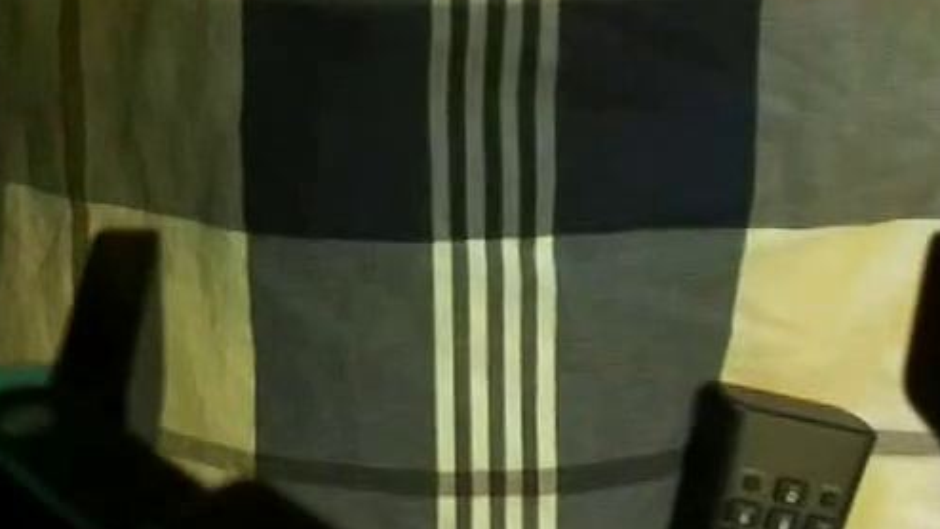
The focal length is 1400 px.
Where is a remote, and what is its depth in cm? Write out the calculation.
Position in the image: (777, 448)
Edge pixels: (682, 478), (845, 516)
Size in pixels = √((845 − 682)² + (516 − 478)²) = 167 px
Physical size ≈ 5.1 cm
Distance from the camera = focal length × physical size ÷ size in pixels = 1400 × 5.1 ÷ 167 = 42.8 cm
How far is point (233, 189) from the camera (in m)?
0.445
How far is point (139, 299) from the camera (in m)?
0.139
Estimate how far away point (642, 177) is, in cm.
42.4
